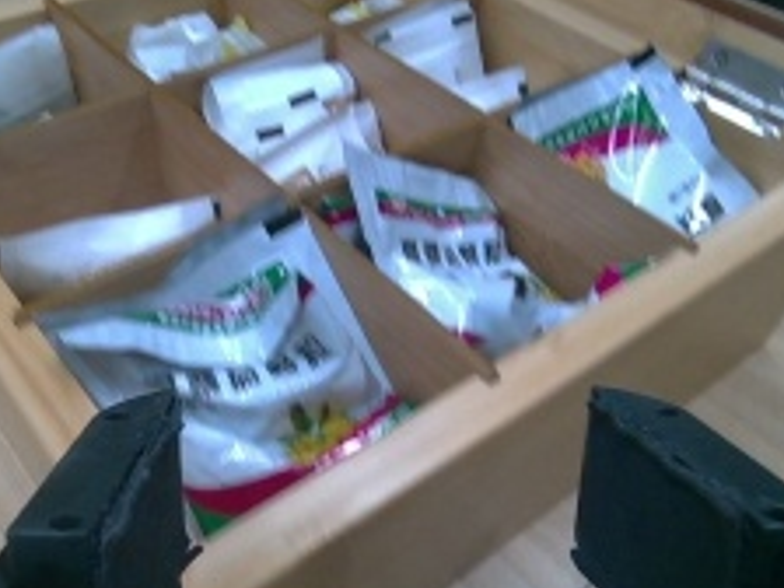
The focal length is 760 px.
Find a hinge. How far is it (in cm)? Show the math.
Pixel: (757, 96)
Opposite edges: (733, 119), (762, 59)
Span in the image = sqrt((762 - 733)^2 + (119 - 59)^2) = 67 px
True span: about 2.0 cm
Distance = focal length * true span / span in the image = 760 * 2.0 / 67 = 22.7 cm
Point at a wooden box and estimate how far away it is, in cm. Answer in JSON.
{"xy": [330, 561], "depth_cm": 13.7}
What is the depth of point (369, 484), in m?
0.137
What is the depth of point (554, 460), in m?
0.187
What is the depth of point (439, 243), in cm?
20.3
